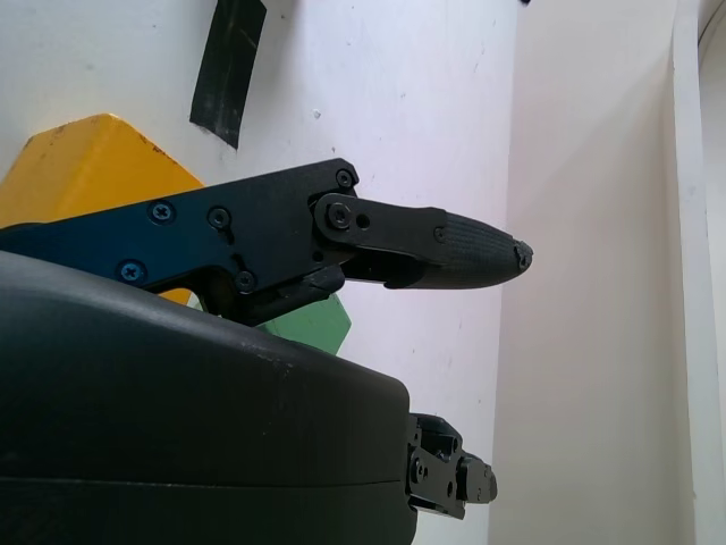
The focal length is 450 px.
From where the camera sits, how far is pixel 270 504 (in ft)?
0.216

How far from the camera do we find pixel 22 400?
0.151 ft

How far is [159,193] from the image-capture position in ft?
0.421

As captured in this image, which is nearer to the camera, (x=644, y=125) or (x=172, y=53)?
(x=172, y=53)

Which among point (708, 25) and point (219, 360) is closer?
point (219, 360)

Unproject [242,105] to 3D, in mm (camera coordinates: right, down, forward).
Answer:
(-66, -85, 225)

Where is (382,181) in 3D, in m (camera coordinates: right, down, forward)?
(0.008, -0.074, 0.358)

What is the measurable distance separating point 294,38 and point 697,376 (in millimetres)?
636

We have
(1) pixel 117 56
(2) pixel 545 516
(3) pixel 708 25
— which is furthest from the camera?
(3) pixel 708 25

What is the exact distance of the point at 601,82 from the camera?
34.27 inches

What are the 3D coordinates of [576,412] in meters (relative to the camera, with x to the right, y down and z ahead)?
(0.350, 0.239, 0.761)

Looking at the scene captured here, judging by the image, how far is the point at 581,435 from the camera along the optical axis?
752 millimetres

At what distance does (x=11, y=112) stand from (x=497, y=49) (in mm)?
720

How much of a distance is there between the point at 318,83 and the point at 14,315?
0.268 metres

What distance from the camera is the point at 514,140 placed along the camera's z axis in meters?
0.894

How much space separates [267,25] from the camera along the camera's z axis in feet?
0.793

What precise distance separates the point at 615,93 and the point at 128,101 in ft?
3.083

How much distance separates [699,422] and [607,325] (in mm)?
227

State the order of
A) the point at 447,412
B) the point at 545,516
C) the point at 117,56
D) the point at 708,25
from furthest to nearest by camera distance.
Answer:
the point at 708,25
the point at 545,516
the point at 447,412
the point at 117,56

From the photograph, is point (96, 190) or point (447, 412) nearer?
point (96, 190)

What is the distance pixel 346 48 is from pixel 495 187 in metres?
0.420

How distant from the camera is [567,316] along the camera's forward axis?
0.798 m

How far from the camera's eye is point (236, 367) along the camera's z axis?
0.209 ft
